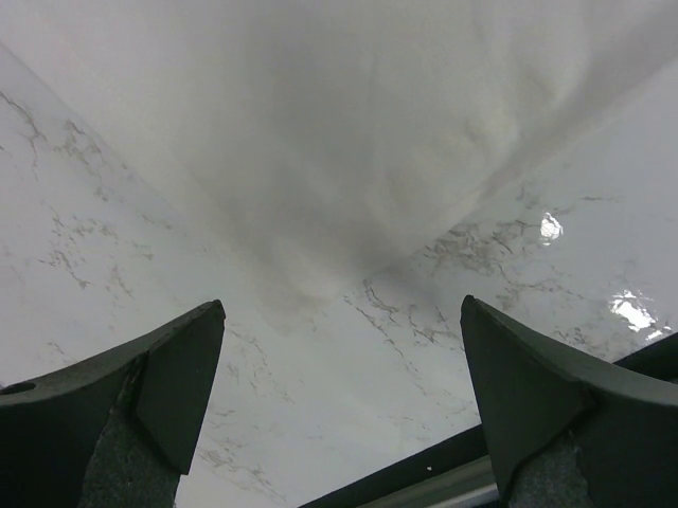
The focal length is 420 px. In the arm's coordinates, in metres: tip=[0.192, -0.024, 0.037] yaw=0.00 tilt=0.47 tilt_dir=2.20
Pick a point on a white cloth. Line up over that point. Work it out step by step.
White cloth: pixel (328, 132)
Where the gripper would land: (361, 267)
Offset right in the picture ~ -0.012 m
Offset up in the picture ~ 0.055 m
Picture right, in the arm's axes = (cos(yaw), sin(yaw)) = (cos(0.00), sin(0.00)) = (1.000, 0.000)
Picture up, in the arm's axes = (-sin(yaw), cos(yaw)) = (0.000, 1.000)
Move = offset right * picture right + offset up * picture up = -0.012 * (1.000, 0.000) + 0.055 * (0.000, 1.000) = (-0.012, 0.055) m
Goal = tip + move = (0.192, -0.024) + (-0.012, 0.055) = (0.180, 0.031) m
Distance to move = sqrt((-0.012)**2 + 0.055**2) = 0.056 m
Lined up before the move (within 0.02 m)? 0.056 >= 0.02, so no
